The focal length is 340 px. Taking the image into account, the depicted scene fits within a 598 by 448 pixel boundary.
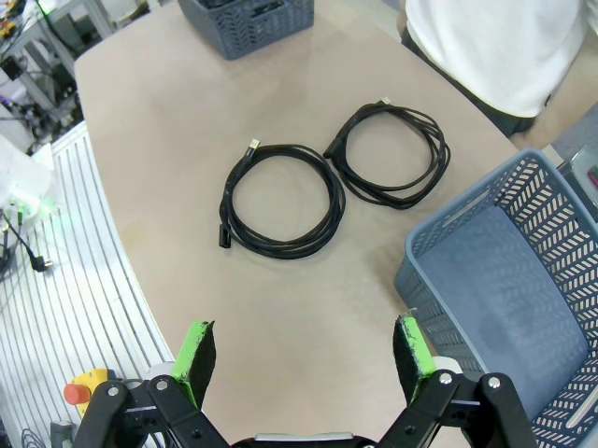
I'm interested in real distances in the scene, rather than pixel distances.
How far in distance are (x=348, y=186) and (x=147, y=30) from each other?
0.639 m

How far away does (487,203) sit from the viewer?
406 millimetres

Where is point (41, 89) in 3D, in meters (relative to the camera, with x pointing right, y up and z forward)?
(-1.405, 0.773, 1.348)

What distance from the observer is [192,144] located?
0.512m

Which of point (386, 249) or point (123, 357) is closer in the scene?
point (386, 249)

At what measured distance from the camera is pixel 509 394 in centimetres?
7.9

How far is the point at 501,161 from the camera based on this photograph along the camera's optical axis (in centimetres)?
45.9

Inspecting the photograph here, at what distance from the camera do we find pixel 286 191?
46.6 centimetres

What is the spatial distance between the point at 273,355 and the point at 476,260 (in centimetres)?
28.8

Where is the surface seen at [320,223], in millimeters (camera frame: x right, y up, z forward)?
(26, 9, 431)

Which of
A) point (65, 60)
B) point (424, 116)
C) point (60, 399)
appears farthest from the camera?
point (65, 60)

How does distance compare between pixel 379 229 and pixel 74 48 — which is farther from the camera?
pixel 74 48

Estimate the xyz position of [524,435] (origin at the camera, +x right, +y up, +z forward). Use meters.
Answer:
(0.059, -0.054, 0.063)

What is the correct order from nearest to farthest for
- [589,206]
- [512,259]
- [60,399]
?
1. [512,259]
2. [60,399]
3. [589,206]

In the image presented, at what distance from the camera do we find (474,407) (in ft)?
0.274

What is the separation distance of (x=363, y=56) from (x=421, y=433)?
2.027 ft

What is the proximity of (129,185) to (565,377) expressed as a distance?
2.347 ft

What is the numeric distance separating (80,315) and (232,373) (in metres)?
0.406

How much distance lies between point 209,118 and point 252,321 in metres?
0.337

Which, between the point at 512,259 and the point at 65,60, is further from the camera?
the point at 65,60

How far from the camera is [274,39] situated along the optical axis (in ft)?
1.908

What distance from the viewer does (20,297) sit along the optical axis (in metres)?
0.595

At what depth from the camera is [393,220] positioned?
43.8 cm
